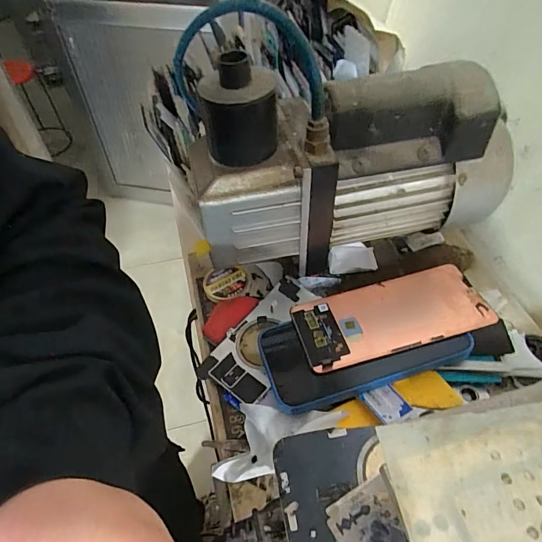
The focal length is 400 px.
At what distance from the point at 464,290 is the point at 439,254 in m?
0.048

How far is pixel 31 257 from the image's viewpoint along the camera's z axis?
235 millimetres

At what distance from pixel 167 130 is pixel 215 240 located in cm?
55.4

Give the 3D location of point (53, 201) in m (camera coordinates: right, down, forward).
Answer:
(-0.146, -0.046, 0.265)

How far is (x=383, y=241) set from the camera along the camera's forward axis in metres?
0.443

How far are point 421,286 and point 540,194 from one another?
18.4cm

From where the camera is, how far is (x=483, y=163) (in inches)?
13.61

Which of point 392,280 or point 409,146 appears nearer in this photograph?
point 409,146

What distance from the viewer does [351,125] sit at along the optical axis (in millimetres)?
312

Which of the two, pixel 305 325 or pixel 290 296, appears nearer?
pixel 305 325

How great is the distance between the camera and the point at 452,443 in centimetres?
17.9

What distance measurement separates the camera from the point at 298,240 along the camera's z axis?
1.147 feet

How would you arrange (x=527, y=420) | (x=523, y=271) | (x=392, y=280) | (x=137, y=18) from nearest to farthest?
1. (x=527, y=420)
2. (x=392, y=280)
3. (x=523, y=271)
4. (x=137, y=18)

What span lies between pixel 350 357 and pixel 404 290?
0.296 feet

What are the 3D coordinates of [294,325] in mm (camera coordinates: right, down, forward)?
(20, 48, 345)

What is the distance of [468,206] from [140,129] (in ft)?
5.328

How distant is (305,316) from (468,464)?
0.626 feet

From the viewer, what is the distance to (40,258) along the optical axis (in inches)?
9.30

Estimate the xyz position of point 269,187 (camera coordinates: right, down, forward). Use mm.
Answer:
(-1, -63, 310)

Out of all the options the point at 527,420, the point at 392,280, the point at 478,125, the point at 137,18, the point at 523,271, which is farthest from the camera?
the point at 137,18

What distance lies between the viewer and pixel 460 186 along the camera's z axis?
1.142 ft

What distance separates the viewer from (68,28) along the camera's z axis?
1.567m

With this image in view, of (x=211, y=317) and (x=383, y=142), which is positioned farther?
(x=211, y=317)
